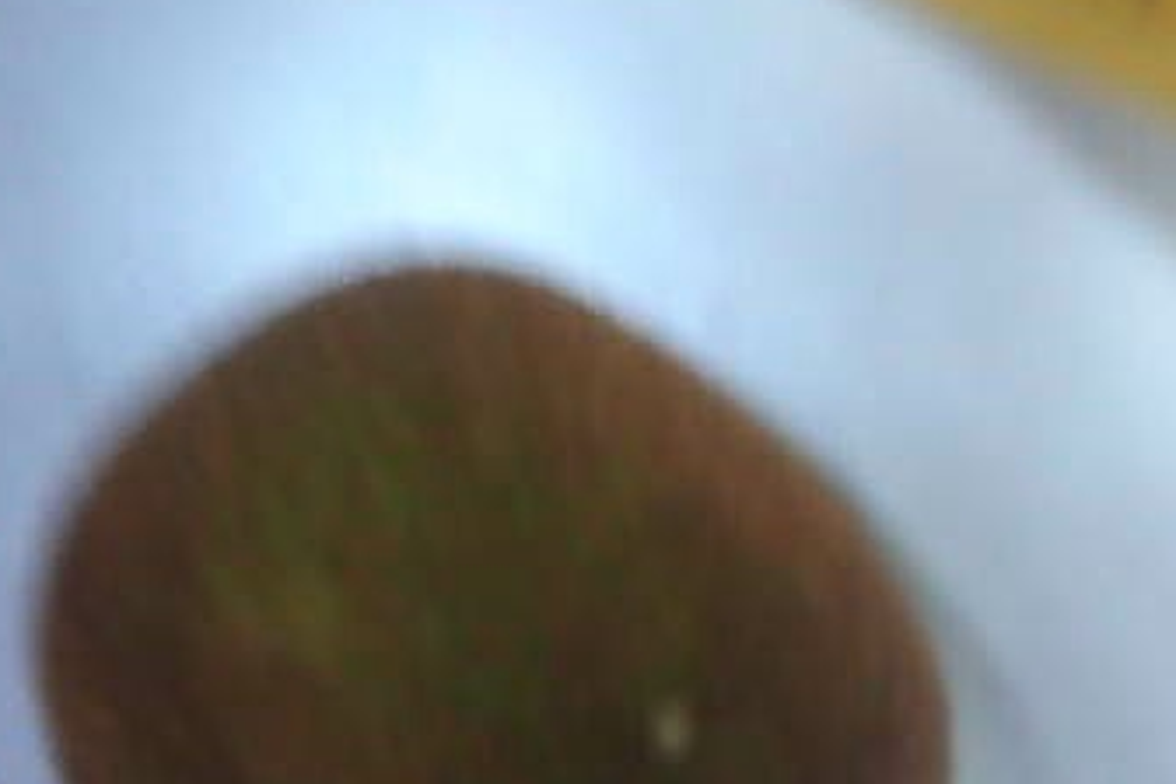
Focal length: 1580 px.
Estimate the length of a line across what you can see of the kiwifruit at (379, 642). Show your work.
Physical size ~ 7.1 cm
Opposite edges: (40, 642), (925, 642)
Size in pixels = 925 - 40 = 885 px
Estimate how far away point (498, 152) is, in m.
0.160
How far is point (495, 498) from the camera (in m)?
0.111
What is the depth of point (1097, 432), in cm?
15.3
